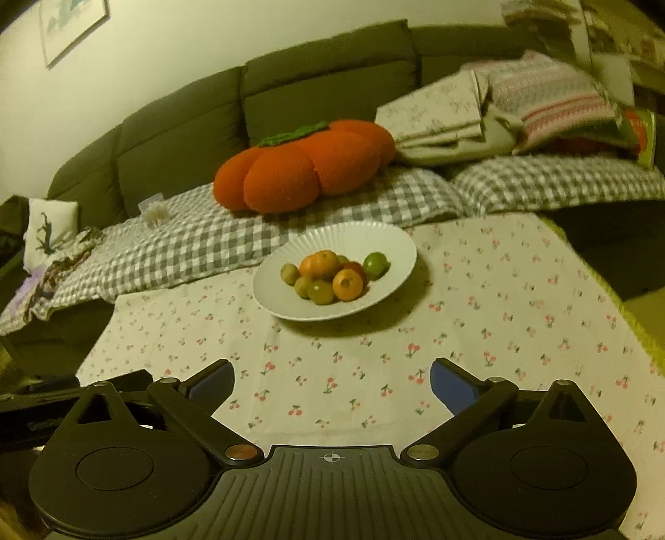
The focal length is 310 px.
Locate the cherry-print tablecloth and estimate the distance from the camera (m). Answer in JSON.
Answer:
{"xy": [498, 316], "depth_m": 0.293}

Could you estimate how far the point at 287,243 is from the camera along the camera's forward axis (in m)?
0.46

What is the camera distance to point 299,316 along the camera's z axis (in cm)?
31.9

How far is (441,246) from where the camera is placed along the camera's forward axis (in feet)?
1.37

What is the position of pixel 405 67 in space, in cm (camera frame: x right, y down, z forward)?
(21.5, -66.5, 75.0)

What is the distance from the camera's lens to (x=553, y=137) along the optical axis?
1.517ft

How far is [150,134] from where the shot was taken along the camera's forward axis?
913 mm

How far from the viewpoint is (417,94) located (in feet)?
2.15

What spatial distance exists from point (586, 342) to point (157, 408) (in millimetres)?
335

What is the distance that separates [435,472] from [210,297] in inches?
18.62

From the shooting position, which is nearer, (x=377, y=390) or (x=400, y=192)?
(x=377, y=390)

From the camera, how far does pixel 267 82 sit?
2.768 feet

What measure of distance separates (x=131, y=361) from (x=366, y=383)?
1.140 ft

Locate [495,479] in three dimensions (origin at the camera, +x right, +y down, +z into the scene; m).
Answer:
(0.031, 0.036, 0.045)

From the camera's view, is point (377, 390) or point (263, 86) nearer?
point (377, 390)

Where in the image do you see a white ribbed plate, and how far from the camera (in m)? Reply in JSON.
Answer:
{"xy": [390, 245], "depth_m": 0.399}

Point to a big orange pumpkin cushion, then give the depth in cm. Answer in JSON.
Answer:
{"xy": [303, 166], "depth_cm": 45.8}

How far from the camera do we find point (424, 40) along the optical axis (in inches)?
28.86

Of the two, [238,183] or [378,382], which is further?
[238,183]

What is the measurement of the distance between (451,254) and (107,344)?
574mm
